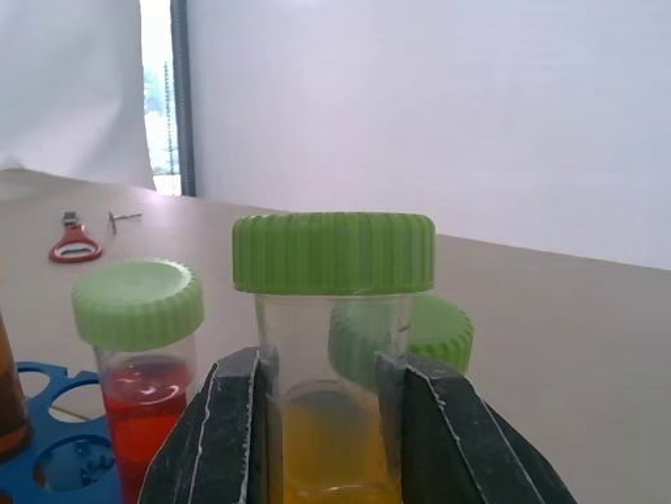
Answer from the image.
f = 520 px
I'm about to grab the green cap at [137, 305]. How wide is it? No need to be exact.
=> A gripper closing on the green cap at [137, 305] needs an opening of about 3 cm.
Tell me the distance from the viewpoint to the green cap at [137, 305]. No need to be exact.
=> Looking through the camera, the green cap at [137, 305] is about 13 cm away.
